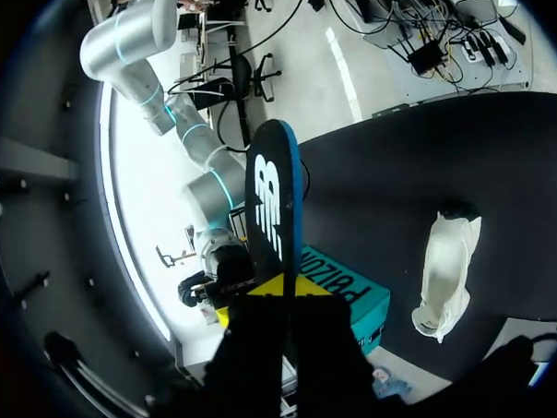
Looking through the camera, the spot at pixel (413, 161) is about 11.7 inches away.
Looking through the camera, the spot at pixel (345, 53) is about 39.9 inches away.
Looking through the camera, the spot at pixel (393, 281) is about 16.0 inches away.
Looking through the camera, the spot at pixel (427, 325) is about 7.0 inches away.
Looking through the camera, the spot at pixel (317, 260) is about 25.6 inches away.
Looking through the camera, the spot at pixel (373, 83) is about 37.0 inches away.
